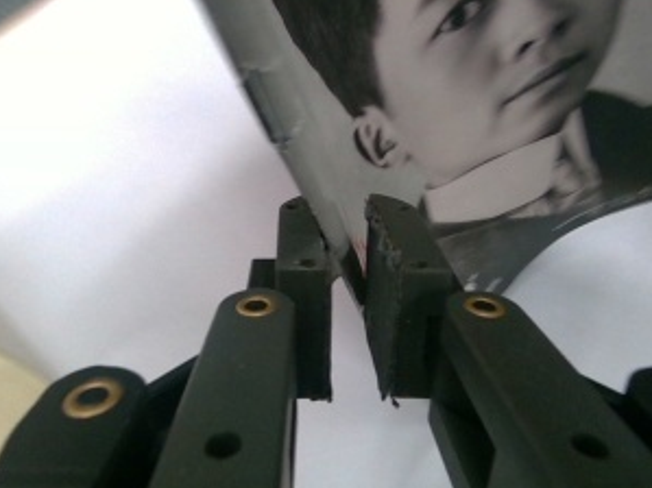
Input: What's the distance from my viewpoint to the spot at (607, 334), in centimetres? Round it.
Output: Close to 24 centimetres.
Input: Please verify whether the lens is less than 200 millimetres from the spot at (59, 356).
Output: No
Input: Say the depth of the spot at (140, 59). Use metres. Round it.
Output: Approximately 0.33 metres.
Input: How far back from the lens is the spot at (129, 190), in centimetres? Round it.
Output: Close to 28 centimetres.
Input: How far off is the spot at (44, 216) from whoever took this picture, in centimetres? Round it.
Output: Somewhere near 27 centimetres.
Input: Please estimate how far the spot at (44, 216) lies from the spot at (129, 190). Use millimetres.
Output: The distance is about 51 millimetres.
